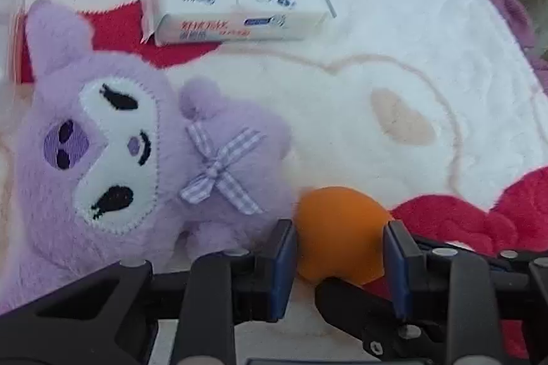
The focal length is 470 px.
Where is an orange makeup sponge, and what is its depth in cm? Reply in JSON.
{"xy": [340, 223], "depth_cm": 15.2}
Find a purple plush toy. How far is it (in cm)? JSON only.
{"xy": [122, 166], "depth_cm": 12.9}
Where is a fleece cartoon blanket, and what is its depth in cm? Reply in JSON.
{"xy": [414, 100], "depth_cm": 24.4}
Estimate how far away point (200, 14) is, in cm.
19.0
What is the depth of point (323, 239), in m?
0.15
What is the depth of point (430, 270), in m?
0.11
